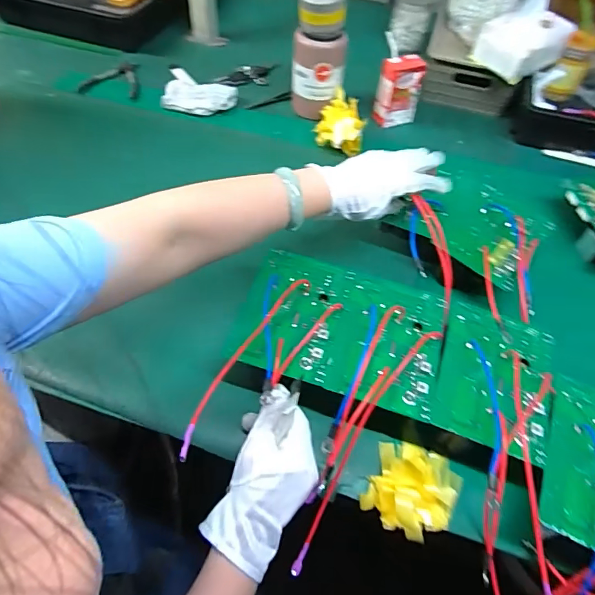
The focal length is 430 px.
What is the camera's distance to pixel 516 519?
1.334 feet

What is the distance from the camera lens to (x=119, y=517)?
1.660 ft

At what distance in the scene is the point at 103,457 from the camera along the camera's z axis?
1.793ft

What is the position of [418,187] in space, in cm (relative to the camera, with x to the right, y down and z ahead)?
(14.6, -13.3, 52.0)

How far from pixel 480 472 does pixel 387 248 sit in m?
0.308

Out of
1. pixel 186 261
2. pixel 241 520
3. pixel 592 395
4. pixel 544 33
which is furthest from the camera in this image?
pixel 544 33

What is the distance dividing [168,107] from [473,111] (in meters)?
0.576

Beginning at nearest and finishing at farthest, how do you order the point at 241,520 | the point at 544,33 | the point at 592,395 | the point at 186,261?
1. the point at 241,520
2. the point at 186,261
3. the point at 592,395
4. the point at 544,33

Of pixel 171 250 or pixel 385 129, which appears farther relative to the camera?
pixel 385 129

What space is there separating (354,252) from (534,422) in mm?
304

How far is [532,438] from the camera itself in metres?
0.405

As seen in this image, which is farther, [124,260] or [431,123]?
[431,123]

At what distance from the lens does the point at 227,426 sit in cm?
45.3

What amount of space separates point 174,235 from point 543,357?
0.400 metres

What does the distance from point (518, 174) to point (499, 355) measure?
16.11 inches

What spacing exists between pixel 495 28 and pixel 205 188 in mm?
634

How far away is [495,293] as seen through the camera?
518 mm

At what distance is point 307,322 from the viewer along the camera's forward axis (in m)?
0.467

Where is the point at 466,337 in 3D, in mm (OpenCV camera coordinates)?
(184, 44, 469)

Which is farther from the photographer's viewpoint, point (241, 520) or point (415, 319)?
point (415, 319)

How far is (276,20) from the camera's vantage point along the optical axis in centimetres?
99.7

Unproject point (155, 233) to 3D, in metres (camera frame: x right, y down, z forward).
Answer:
(-0.125, -0.057, 0.381)

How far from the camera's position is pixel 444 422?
0.412 m
